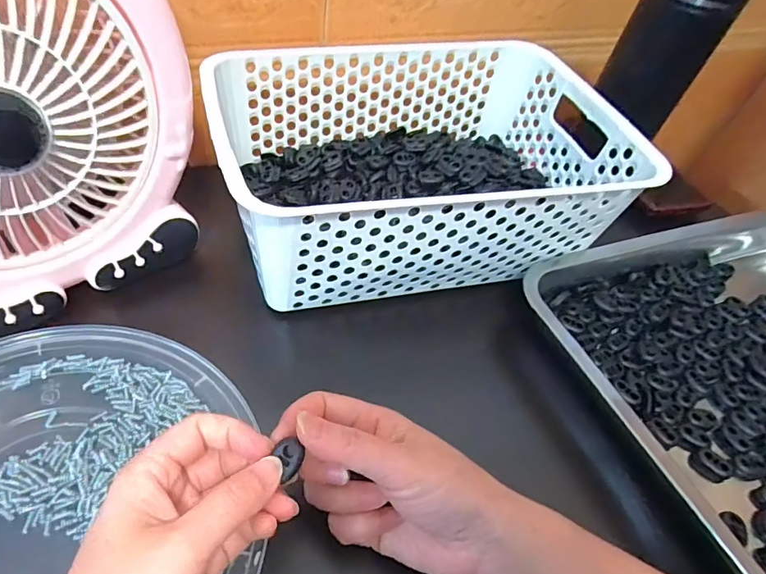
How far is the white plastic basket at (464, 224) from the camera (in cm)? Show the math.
Opposite edges: (239, 218), (670, 162)
Actual size ~ 36.5 cm
Apparent size = sqrt((670 - 239)**2 + (218 - 162)**2) = 435 px
Focal length ~ 480 px
Depth = focal length * actual size / apparent size = 480 * 36.5 / 435 = 40.3 cm
